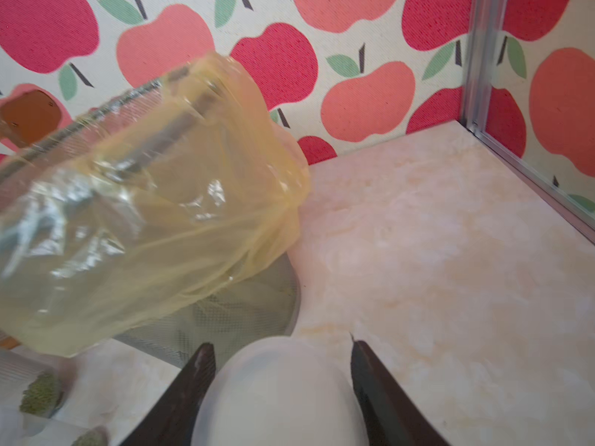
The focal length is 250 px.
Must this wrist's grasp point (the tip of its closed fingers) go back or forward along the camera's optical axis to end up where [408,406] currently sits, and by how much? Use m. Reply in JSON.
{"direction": "back", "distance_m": 0.026}

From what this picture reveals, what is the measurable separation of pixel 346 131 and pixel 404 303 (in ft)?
1.240

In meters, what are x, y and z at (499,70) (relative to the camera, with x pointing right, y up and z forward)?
(0.355, 0.253, 0.460)

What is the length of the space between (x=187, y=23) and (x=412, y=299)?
1.763 ft

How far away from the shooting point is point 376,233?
38.3cm

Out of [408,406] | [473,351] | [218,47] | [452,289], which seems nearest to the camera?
[408,406]

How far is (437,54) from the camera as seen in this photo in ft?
1.573

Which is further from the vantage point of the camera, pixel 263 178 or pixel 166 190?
pixel 263 178

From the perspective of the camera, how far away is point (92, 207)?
0.334ft

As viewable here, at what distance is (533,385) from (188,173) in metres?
0.316

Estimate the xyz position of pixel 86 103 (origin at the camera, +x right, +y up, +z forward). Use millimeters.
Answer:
(-435, 230, 475)

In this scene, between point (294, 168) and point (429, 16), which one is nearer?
point (294, 168)

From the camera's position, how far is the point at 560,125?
381 mm

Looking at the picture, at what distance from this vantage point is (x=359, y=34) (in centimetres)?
44.9

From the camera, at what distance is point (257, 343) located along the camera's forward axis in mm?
89

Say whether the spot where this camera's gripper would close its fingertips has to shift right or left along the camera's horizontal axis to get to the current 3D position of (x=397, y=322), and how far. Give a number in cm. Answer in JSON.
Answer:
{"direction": "right", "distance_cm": 11.8}

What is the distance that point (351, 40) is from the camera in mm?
455

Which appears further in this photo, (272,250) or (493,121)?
(493,121)

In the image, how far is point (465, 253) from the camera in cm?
32.5

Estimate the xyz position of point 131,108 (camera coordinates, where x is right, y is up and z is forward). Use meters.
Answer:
(-0.192, 0.123, 0.271)

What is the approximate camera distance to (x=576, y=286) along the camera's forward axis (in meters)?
0.270

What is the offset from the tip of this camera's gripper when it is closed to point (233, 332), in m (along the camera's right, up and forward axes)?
(-0.061, -0.059, 0.162)

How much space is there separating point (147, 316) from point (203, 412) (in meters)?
0.101

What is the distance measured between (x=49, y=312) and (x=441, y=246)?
38.1 cm

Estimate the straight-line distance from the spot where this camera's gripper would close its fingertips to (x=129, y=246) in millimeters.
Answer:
83

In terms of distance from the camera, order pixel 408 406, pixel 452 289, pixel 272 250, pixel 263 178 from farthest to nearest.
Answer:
pixel 452 289
pixel 272 250
pixel 263 178
pixel 408 406

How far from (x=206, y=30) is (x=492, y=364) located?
23.11 inches
